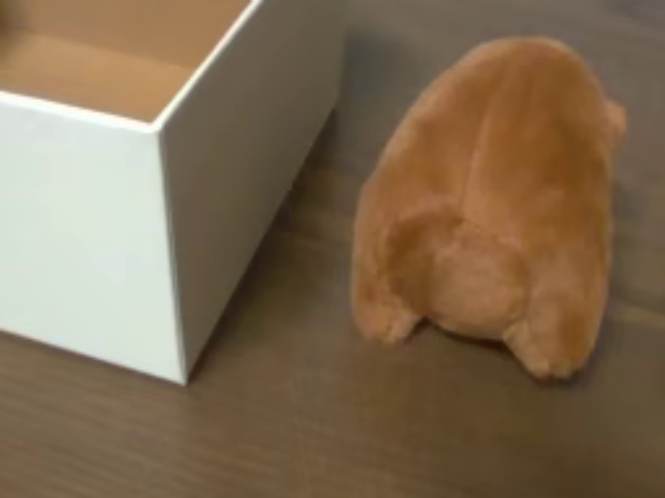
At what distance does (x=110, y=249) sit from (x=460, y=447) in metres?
0.126

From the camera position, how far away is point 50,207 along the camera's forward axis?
23.7 centimetres

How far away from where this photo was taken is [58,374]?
0.919ft

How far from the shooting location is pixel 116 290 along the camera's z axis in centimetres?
25.4

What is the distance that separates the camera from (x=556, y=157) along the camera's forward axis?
258mm

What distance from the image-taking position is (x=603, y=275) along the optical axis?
265mm

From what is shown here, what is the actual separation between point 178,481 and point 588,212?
5.85 inches

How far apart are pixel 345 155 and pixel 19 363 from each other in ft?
0.560

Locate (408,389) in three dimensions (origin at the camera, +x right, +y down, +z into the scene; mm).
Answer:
(25, 48, 287)

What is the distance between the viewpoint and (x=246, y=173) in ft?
0.934

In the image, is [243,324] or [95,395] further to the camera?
[243,324]

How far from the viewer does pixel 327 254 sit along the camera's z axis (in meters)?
0.334

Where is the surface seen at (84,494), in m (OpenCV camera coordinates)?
(-0.076, 0.075, 0.248)

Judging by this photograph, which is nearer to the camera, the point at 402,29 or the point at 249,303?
the point at 249,303

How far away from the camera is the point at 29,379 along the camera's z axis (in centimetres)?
27.8

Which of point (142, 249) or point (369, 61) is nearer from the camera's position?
point (142, 249)

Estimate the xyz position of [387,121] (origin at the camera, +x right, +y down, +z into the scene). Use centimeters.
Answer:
(2.5, -5.9, 40.3)

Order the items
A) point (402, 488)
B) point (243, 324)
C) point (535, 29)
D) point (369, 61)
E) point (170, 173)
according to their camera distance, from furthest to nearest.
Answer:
point (535, 29)
point (369, 61)
point (243, 324)
point (402, 488)
point (170, 173)

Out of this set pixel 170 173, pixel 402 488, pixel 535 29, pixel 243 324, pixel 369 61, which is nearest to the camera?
pixel 170 173

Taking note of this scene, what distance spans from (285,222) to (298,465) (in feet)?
0.378

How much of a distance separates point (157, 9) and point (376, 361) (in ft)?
0.696

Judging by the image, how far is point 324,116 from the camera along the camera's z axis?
1.245 feet
